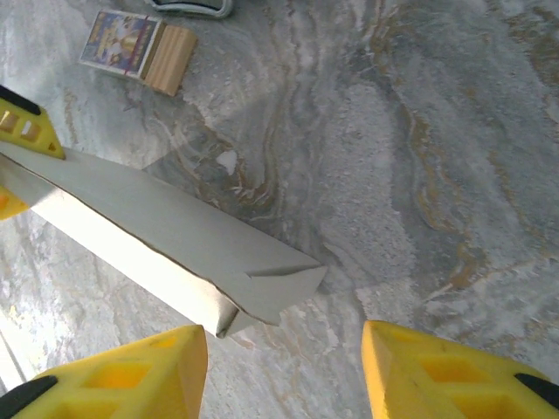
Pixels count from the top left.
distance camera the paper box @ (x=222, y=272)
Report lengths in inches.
5.4
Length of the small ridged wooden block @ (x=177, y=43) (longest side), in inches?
2.5
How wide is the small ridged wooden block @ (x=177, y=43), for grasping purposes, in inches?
1.2
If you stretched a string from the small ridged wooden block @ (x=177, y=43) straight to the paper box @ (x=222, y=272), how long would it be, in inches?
10.1
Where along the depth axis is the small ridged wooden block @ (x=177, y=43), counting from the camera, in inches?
12.2
